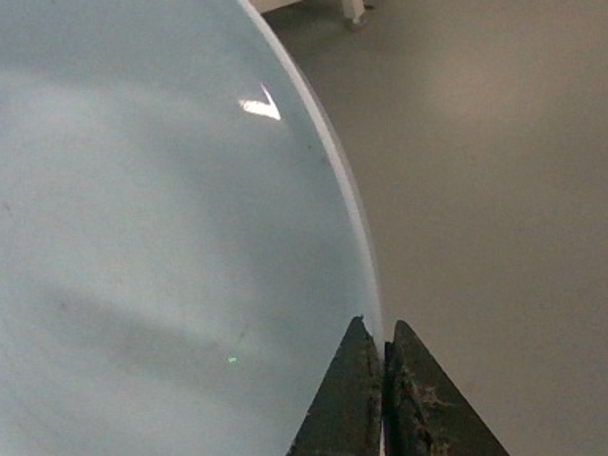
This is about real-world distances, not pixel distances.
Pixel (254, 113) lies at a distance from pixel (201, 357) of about 6cm.
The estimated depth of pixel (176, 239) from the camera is 14cm.
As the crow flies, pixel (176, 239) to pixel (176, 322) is 2cm.
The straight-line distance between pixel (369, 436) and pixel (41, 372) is 12cm.
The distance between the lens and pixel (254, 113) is 12cm.
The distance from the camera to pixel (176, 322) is 14cm.
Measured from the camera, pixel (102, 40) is 13cm away.
